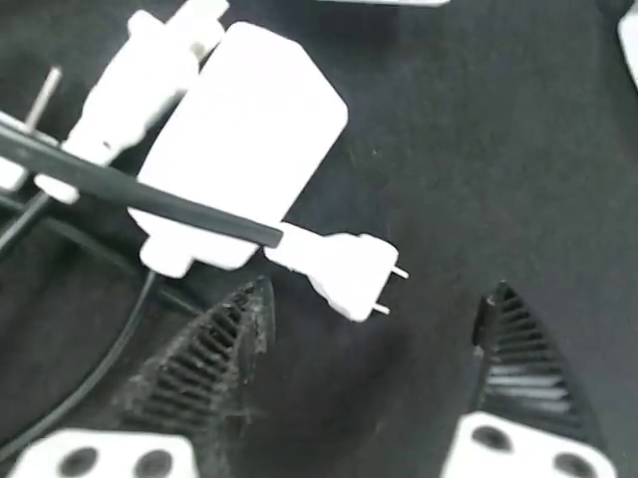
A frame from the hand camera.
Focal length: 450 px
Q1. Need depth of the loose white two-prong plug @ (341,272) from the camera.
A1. Seen from the camera, the loose white two-prong plug @ (341,272) lies at a depth of 0.112 meters.

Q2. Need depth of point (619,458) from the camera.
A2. Seen from the camera, point (619,458) lies at a depth of 0.221 meters.

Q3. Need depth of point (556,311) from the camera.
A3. Seen from the camera, point (556,311) lies at a depth of 0.180 meters.

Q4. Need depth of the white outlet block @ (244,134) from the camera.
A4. Seen from the camera, the white outlet block @ (244,134) lies at a depth of 0.100 meters.

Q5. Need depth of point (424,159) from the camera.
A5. Seen from the camera, point (424,159) lies at a depth of 0.142 meters.

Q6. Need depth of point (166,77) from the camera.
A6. Seen from the camera, point (166,77) lies at a depth of 0.096 meters.

